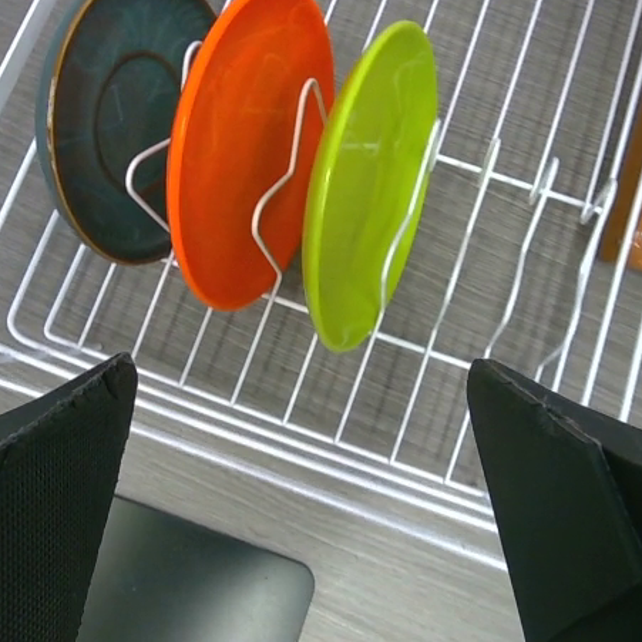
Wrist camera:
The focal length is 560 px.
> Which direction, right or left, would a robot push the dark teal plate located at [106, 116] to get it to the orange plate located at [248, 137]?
right
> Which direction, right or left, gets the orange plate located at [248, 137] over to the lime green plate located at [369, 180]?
right
